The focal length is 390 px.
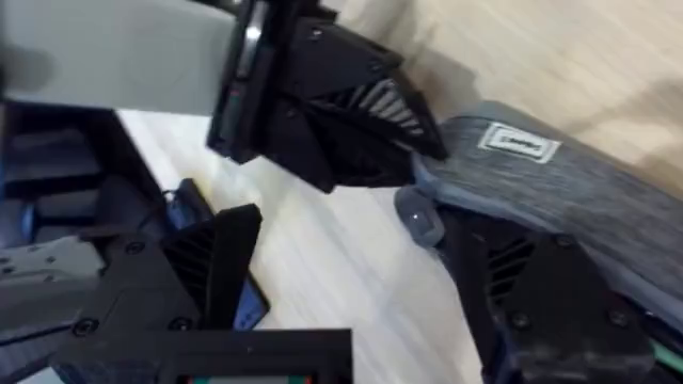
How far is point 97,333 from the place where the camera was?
107 millimetres

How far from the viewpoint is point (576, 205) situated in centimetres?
17.6

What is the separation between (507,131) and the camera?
0.221 metres

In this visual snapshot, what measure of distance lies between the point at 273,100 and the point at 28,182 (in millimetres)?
2513

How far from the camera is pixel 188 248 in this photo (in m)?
0.148

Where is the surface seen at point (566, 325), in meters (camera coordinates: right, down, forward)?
(0.059, 0.038, 0.104)

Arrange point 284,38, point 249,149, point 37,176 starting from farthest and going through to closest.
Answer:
point 37,176 > point 249,149 > point 284,38

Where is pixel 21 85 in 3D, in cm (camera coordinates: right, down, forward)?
(-13.1, -4.1, 15.8)

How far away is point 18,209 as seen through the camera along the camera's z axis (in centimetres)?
157.0

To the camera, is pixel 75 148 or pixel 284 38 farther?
pixel 75 148

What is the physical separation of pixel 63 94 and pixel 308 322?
0.311 m

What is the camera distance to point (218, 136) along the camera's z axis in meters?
0.225

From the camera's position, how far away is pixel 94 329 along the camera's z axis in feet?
0.360

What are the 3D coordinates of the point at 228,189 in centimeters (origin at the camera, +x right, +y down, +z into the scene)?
(-13.7, 0.4, 45.7)

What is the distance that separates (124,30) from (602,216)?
0.223 m

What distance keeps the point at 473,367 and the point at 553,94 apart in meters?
0.208

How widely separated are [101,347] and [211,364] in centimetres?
3.1

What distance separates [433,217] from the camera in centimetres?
20.7

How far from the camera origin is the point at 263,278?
0.443 m

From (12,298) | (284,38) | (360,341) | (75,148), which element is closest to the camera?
(284,38)

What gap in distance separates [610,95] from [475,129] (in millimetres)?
79

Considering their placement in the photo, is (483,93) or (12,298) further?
(12,298)

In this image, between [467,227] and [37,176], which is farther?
[37,176]
